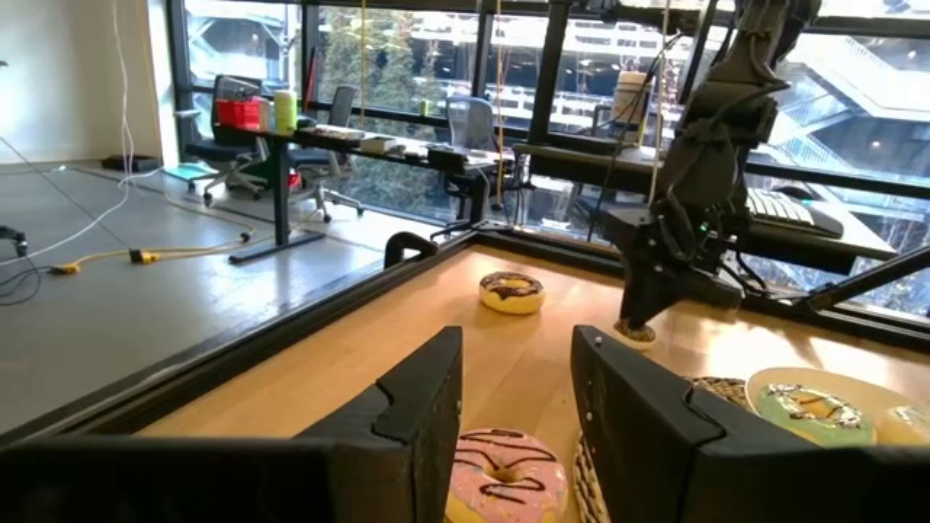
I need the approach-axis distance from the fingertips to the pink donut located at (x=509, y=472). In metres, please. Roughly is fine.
~0.14 m
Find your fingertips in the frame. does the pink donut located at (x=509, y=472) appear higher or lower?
lower
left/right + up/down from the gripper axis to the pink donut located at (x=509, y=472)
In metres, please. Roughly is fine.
0.01 m right / 0.17 m down
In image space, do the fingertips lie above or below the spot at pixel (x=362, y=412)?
above
